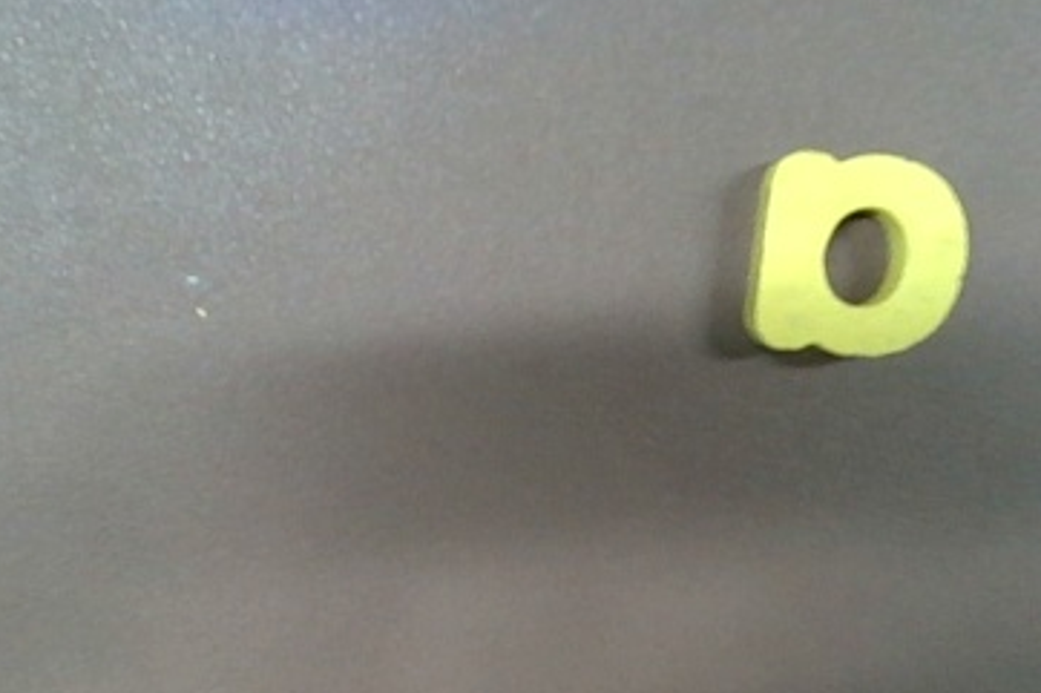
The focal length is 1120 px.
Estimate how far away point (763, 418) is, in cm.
14.8
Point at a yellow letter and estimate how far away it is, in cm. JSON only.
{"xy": [818, 194], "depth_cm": 13.5}
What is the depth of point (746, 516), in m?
0.15
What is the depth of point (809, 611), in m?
0.15
